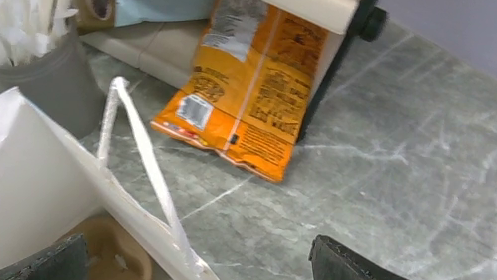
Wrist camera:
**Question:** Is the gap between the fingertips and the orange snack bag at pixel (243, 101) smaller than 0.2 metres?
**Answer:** no

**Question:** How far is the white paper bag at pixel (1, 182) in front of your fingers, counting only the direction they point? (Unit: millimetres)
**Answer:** 94 millimetres

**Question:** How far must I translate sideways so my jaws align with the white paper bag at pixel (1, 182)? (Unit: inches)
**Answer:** 5.5 inches to the left

